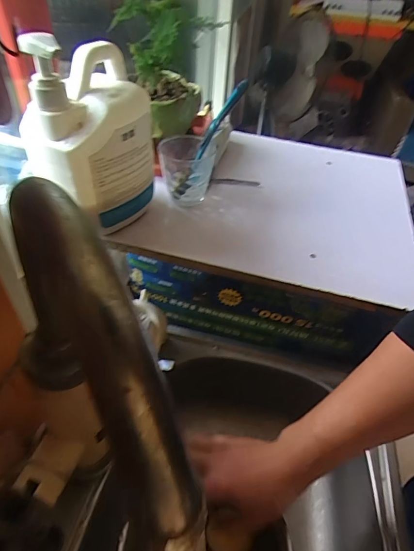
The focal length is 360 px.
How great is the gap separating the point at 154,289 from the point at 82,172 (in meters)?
0.24

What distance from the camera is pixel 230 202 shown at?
0.56 m

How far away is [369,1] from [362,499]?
4.662 feet

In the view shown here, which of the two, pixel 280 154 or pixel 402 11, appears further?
pixel 402 11

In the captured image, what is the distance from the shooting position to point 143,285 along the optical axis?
1.970 feet

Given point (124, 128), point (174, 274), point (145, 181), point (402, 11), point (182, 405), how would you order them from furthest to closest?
point (402, 11) → point (182, 405) → point (174, 274) → point (145, 181) → point (124, 128)

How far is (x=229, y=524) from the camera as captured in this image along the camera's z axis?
0.39 meters

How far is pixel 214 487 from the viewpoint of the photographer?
15.31 inches

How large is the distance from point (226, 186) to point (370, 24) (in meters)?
1.07

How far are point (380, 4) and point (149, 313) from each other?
133.7cm

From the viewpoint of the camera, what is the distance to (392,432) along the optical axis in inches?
13.94

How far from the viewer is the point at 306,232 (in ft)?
1.85

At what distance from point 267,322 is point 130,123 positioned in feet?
1.12

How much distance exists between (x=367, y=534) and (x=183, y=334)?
0.36 meters

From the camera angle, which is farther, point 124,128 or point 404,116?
point 404,116

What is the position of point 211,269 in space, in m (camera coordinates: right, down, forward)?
(0.005, -0.007, 0.469)

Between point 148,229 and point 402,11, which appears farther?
point 402,11

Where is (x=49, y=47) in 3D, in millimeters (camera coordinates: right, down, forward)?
(-138, -200, 317)

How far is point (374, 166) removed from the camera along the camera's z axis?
646mm

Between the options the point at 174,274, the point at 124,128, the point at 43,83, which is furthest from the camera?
the point at 174,274

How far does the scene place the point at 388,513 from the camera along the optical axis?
430 millimetres

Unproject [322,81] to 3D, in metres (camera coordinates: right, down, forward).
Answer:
(0.400, -0.672, 1.253)

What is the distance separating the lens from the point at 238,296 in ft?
1.78
